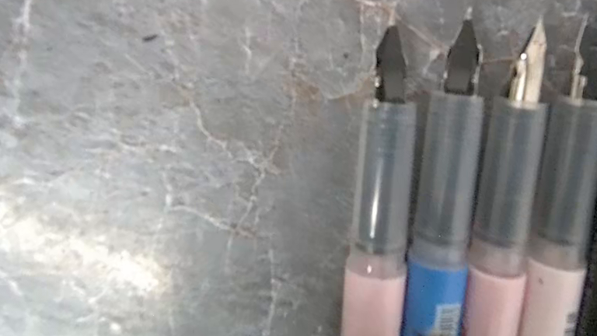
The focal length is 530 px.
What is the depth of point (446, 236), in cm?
9.9
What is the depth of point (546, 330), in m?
0.10
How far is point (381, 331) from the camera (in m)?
0.10
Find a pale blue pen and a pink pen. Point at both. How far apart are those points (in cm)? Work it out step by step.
Pale blue pen: pixel (454, 113), depth ≈ 9.8 cm
Pink pen: pixel (387, 138), depth ≈ 9.7 cm
Gap across the image ≈ 1.3 cm
Depth gap = 9.8 - 9.7 = 0.1 cm
Straight-line distance = √(gap across the image² + depth gap²) = √(1.3² + 0.1²) = 1.3 cm
